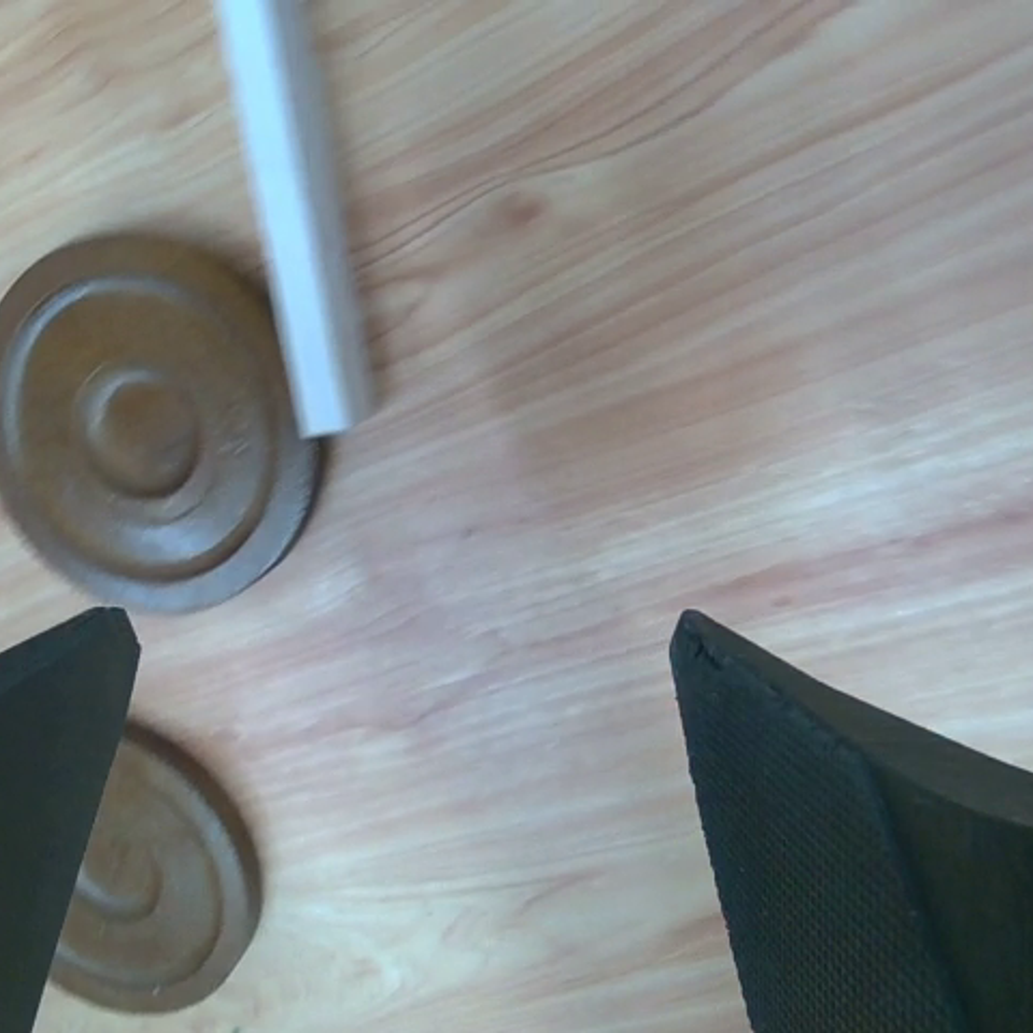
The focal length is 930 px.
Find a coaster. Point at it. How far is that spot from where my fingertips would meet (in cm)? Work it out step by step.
Where the fingertips would meet: pixel (391, 633), depth ≈ 14.9 cm
Coaster: pixel (153, 463), depth ≈ 27.0 cm
Forward = object depth − fingertip depth = 27.0 − 14.9 = 12.1 cm
Right of the fingertips ≈ -7.4 cm
Down from the fingertips ≈ -3.4 cm
Straight-line distance = √(forward² + right² + down²) = √(12.1² + (-7.4)² + (-3.4)²) = 14.6 cm
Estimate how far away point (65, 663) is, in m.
0.12
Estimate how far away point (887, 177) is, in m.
0.21
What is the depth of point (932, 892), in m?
0.07
